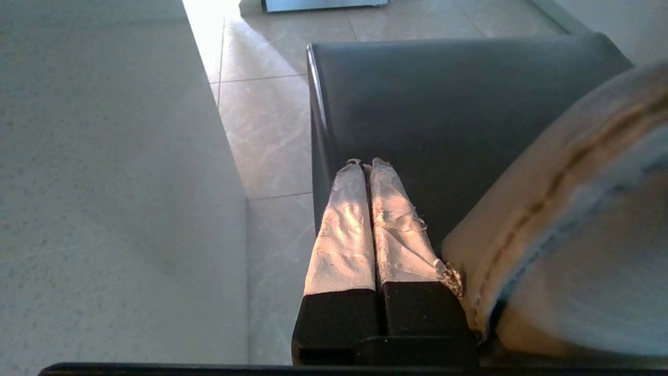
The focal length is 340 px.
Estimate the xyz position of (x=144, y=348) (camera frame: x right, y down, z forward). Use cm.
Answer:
(-19.2, 15.8, 33.4)

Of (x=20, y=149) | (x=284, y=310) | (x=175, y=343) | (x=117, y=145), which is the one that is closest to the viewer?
(x=20, y=149)

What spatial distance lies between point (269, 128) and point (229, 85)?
297 mm

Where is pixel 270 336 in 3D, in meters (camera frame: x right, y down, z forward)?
(-0.152, 0.338, 0.781)

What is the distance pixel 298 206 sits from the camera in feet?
3.278

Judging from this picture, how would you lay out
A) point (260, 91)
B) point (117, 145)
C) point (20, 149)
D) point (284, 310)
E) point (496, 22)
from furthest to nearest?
point (496, 22)
point (260, 91)
point (284, 310)
point (117, 145)
point (20, 149)

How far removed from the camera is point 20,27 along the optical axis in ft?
0.755

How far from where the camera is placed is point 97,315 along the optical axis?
264 mm

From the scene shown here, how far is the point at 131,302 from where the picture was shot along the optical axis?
1.048ft

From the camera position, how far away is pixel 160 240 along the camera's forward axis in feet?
1.335

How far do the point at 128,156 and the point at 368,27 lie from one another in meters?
1.502

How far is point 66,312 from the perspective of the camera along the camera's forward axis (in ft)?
0.756

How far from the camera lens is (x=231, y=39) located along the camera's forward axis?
4.995 feet

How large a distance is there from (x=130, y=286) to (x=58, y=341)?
106 mm

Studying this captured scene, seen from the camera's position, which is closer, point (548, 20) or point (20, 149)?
point (20, 149)

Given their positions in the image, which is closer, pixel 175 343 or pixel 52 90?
pixel 52 90

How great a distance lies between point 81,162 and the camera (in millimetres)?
276

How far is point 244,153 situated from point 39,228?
0.919 metres

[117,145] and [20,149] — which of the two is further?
[117,145]

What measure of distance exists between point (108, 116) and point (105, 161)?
0.161ft

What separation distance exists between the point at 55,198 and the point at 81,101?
3.95 inches

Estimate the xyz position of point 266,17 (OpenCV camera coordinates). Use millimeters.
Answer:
(-336, -849, 1648)

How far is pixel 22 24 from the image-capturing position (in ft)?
0.763
